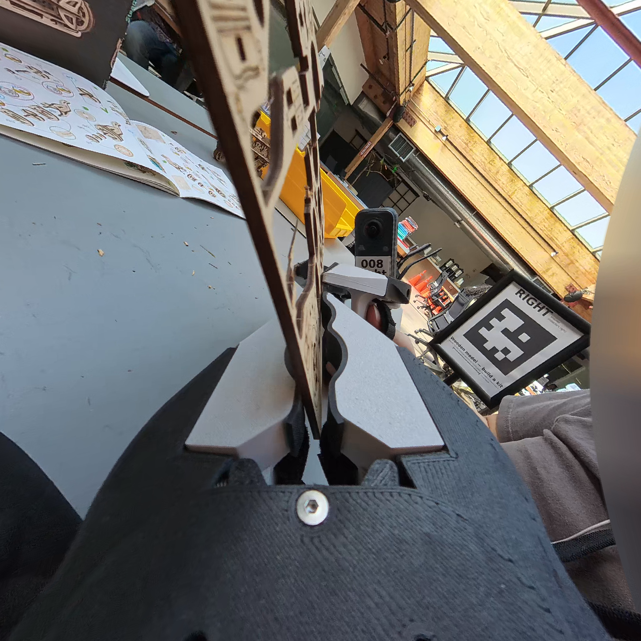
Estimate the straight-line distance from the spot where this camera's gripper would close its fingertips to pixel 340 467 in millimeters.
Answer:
122

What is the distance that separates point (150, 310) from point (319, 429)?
0.465ft

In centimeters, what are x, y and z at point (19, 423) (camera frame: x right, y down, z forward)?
(-11.3, 3.9, 10.1)

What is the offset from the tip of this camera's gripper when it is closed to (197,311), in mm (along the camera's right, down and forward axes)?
(-93, 7, 52)

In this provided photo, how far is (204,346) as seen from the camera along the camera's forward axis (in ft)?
0.614

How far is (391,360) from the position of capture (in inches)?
3.54

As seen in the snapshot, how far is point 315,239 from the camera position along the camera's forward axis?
121 mm

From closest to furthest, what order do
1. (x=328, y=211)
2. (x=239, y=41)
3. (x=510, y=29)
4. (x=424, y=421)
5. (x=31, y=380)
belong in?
(x=239, y=41)
(x=424, y=421)
(x=31, y=380)
(x=328, y=211)
(x=510, y=29)

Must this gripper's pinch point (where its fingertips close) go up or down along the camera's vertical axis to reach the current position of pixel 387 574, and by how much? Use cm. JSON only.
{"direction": "down", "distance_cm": 5.4}

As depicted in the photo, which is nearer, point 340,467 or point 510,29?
point 340,467

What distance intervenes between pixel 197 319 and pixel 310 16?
0.567ft

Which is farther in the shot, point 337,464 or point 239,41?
point 337,464

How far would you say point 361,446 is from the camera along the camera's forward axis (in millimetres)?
68

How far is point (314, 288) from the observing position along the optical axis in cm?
10.1

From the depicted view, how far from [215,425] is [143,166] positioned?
31.5cm

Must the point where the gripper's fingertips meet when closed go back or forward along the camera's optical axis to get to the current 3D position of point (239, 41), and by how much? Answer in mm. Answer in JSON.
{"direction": "back", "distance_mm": 111}

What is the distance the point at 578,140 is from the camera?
3.298m

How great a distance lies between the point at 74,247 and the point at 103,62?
0.284 metres

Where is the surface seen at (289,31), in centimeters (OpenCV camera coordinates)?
(-0.9, -8.2, 7.7)

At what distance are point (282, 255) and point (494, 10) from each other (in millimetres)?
5038

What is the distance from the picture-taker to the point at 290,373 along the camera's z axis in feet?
0.280

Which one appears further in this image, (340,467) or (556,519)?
(556,519)

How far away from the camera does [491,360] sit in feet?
2.475

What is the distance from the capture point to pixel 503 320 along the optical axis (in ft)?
2.430

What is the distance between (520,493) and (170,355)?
0.563 ft

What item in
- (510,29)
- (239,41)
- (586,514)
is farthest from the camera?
(510,29)

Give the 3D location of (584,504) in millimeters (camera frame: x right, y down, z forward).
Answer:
(204, 142, 207)
